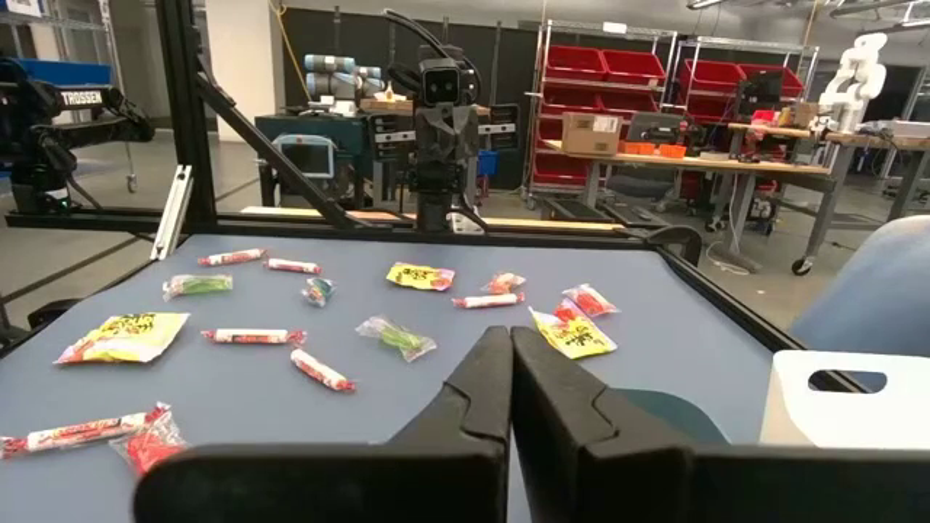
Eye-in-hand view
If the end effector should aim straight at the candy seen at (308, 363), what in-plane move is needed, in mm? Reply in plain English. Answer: The end effector points straight at the candy seen at (308, 363) after shifting 147 mm to the left and 164 mm down.
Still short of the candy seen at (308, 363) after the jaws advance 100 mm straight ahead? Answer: Yep.
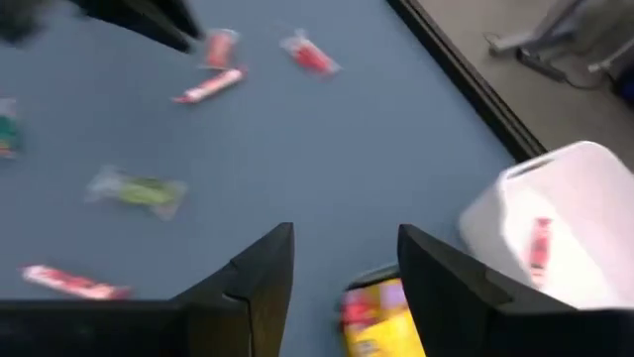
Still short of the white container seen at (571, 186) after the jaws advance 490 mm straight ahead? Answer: Nope.
